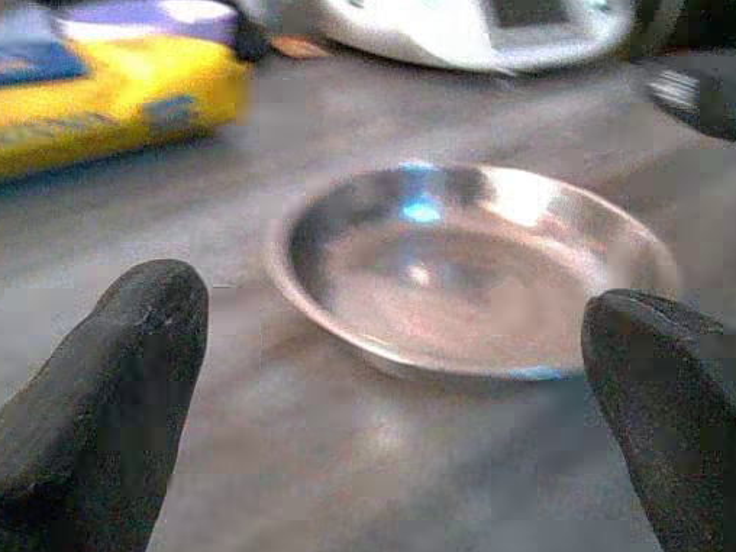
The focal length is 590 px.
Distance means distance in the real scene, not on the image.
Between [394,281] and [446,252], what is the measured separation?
35 mm

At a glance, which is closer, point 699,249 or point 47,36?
point 699,249

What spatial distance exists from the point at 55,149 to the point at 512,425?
11.17 inches

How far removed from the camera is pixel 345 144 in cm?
40.7

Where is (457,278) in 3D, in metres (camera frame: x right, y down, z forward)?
(0.039, 0.001, 0.265)

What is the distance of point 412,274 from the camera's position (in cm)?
26.8

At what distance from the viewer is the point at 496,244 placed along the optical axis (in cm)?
29.0

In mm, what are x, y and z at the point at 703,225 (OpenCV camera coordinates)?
(174, -26, 310)

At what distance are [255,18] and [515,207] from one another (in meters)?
0.43

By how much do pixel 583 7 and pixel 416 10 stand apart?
18.2 centimetres

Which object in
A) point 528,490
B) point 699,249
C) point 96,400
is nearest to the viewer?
point 96,400

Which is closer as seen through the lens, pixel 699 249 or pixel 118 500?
pixel 118 500

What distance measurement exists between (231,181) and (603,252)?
211 millimetres

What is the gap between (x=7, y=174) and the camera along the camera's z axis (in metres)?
0.32

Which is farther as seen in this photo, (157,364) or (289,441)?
(289,441)

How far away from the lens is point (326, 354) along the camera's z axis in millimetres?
224

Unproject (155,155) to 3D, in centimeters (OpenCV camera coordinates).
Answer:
(-13.8, -7.8, 38.2)

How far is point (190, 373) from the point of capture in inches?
3.67

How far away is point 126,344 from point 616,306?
71mm

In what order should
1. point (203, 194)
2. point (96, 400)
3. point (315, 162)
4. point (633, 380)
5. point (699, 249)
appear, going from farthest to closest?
point (315, 162)
point (203, 194)
point (699, 249)
point (633, 380)
point (96, 400)

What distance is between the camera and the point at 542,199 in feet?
0.98

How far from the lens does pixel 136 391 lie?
7.2cm

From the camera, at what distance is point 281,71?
1.838ft
